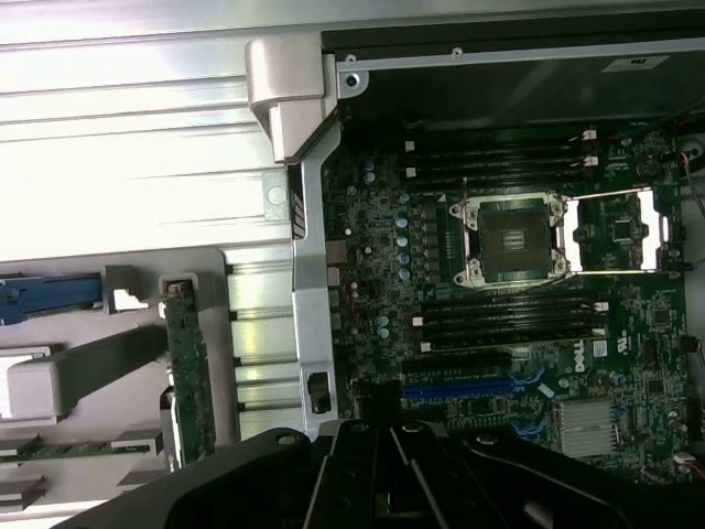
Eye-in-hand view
**Measure the straight-line distance from the gpu located at column 188, row 379 to the open computer case located at column 308, row 276.**
Approx. 15.9 centimeters

**Could you estimate how far the open computer case located at column 308, row 276 is from the camera?**
Approx. 20.8 centimeters

**If I drew a straight line from the grey holder located at column 65, row 379 to the motherboard located at column 375, row 220, how long would it be?**
Approx. 23.3 centimeters

**Where along the depth axis is the blue clip located at column 50, row 301, counting from the camera?**
Approx. 27.3 centimeters

**How far does the CPU socket located at column 516, row 234 lie from the point of view of this shot?**
Approx. 35.1 centimeters

**At what distance from the camera does the motherboard located at column 375, row 220 appear?**
Approx. 35.1 centimeters

**Between the blue clip located at column 50, row 301 and the CPU socket located at column 516, row 234, what's the distance?**
Approx. 33.8 centimeters

